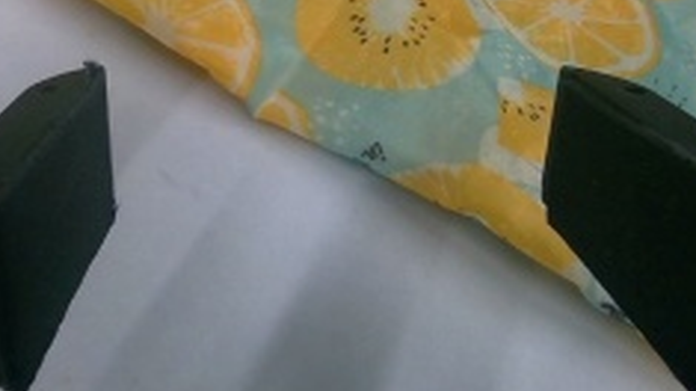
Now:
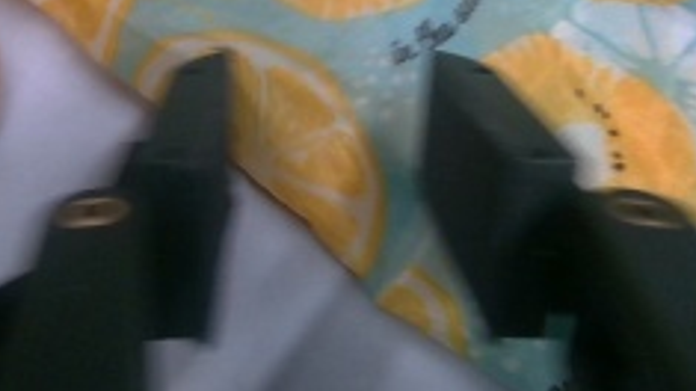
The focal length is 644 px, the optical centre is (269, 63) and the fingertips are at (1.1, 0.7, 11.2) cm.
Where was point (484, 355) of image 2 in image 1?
[324, 138]
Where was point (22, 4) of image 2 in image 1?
out of view
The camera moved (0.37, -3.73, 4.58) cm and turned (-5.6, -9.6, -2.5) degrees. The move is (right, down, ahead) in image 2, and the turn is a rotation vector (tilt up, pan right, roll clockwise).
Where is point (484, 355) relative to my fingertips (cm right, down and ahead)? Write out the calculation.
In image 1: (324, 138)
Lens distortion: small
Corrected for the turn = (324, 138) rotated by (5.6, 9.6, 2.5) degrees = (433, 81)
Disparity in y = 81 - 355 = -274 px
Pixels from centre = 81 - 63 = 18 px
Depth = (focal length * move down - pixels from centre * move ahead) / disparity = (644 * (-3.73) - 18 * 4.58) / (-274) = (-2402.12 - 82.44) / (-274) = -2484.56 / (-274) = 9.1 cm
Right of the camera = (x - centre x) * depth / focal length = (484 - 269) * 9.1 / 644 = 3.0 cm
Down from the camera = (y - centre y) * depth / focal length = (355 - 63) * 9.1 / 644 = 4.1 cm
Offset = (right, down, depth) - fingertips = (3.0, 4.1, 9.1) - (1.1, 0.7, 11.2) = (1.9, 3.4, -2.1) cm
Between the fingers? no
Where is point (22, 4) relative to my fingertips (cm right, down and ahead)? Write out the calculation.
In image 1: out of view, so can't triangulate
Depth by eye ≈ 12.7 cm
Right of the camera = (x - centre x) * depth / focal length = (22 - 269) * 12.7 / 644 = -4.9 cm
Down from the camera = (y - centre y) * depth / focal length = (4 - 63) * 12.7 / 644 = -1.2 cm
Offset = (right, down, depth) - fingertips = (-4.9, -1.2, 12.7) - (1.1, 0.7, 11.2) = (-6.0, -1.9, 1.5) cm
Between the fingers? no
